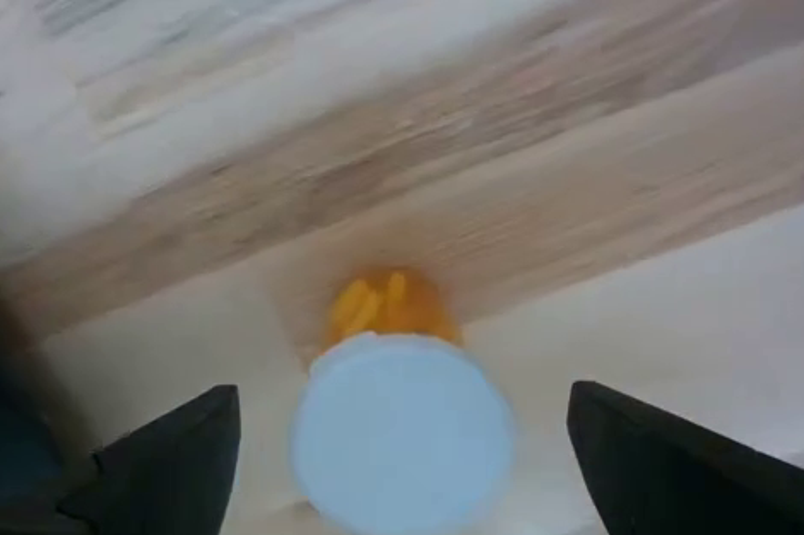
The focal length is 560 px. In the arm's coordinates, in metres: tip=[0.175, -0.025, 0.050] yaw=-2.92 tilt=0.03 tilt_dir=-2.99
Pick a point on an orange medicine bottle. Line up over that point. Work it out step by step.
Orange medicine bottle: at (399, 435)
Spot straight below the gripper: (405, 409)
Offset right in the picture ≈ -0.002 m
Offset up in the picture ≈ 0.001 m
Picture right, in the arm's axes = (cos(yaw), sin(yaw)) = (cos(-2.92), sin(-2.92)) = (-0.976, -0.220)
Picture up, in the arm's axes = (-sin(yaw), cos(yaw)) = (0.220, -0.976)
Move = offset right * picture right + offset up * picture up = -0.002 * (-0.976, -0.220) + 0.001 * (0.220, -0.976) = (0.002, -0.001) m
Target = tip + move = (0.175, -0.025) + (0.002, -0.001) = (0.177, -0.026) m
Length of the move = sqrt(0.002^2 + (-0.001)^2) = 0.002 m
Lined up already (within 0.02 m)? 0.002 < 0.02, so yes
